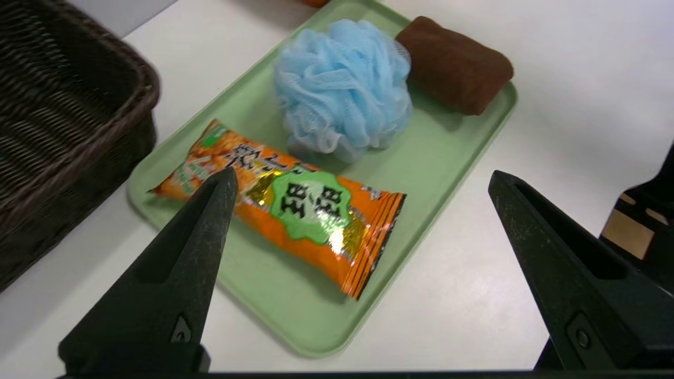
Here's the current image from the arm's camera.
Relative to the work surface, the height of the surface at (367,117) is 3.1 inches.
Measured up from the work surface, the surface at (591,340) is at 9.6 inches.
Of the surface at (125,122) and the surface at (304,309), the surface at (304,309) is lower.
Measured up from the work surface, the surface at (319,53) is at 4.3 inches.
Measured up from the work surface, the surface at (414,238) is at 0.0 inches.
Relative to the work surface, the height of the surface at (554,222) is 9.3 inches.
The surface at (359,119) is 3.3 inches above the work surface.
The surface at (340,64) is 4.1 inches above the work surface.
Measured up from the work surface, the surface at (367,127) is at 2.9 inches.
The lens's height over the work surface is 12.7 inches.
